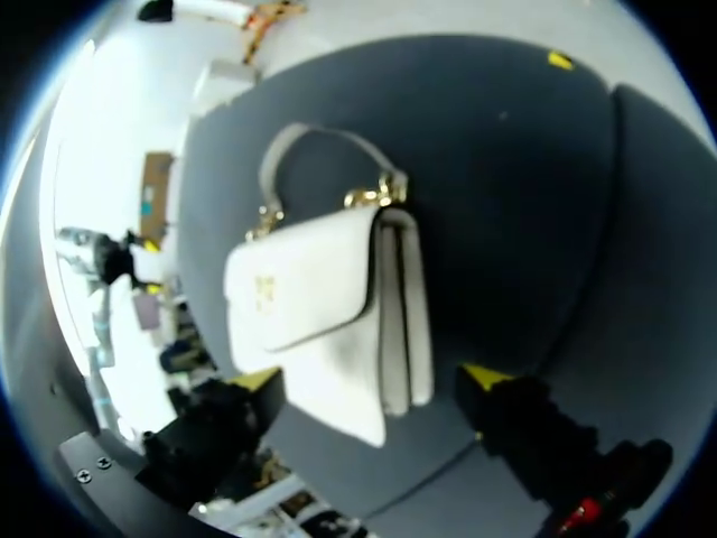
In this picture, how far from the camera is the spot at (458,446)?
around 14.2 centimetres
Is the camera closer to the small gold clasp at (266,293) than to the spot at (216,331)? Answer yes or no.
yes
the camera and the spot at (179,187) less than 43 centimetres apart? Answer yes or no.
no
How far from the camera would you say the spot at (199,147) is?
around 49.9 centimetres
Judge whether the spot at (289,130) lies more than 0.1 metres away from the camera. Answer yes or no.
yes
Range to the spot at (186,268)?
around 65.6 centimetres
